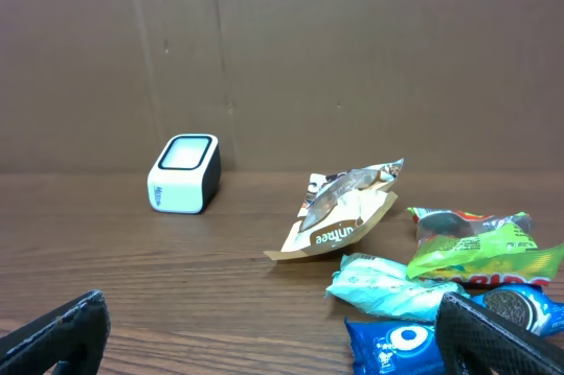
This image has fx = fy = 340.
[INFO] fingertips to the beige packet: 32 centimetres
